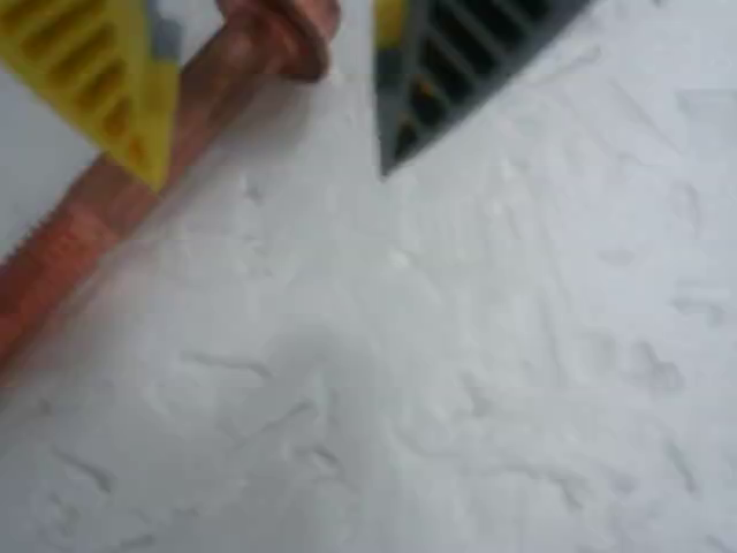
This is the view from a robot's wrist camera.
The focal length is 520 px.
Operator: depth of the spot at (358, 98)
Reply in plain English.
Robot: The distance between the lens and the spot at (358, 98) is 14.5 cm.
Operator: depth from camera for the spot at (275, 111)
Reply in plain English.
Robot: The z-distance from the camera to the spot at (275, 111) is 14.6 cm.
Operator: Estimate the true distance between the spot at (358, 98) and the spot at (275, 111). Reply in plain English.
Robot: The segment joining the spot at (358, 98) and the spot at (275, 111) has a length of 2.3 cm.
